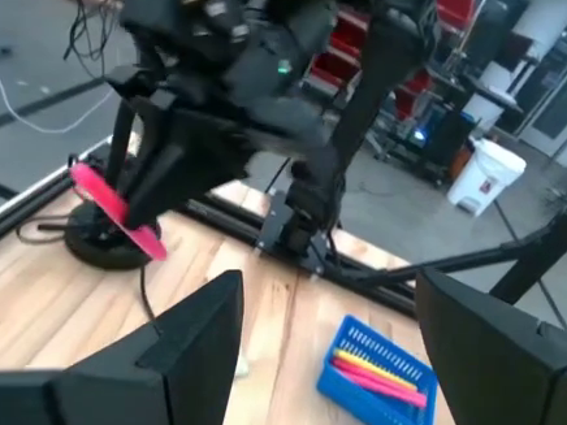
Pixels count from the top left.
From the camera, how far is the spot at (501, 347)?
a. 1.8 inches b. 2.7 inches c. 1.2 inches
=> b
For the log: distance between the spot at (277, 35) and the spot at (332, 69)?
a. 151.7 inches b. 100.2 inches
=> a
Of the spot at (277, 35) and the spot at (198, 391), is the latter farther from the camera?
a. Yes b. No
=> b
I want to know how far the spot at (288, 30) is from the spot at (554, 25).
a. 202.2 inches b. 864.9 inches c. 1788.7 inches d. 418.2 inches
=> a
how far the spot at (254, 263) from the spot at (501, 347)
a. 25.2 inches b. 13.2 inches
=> a
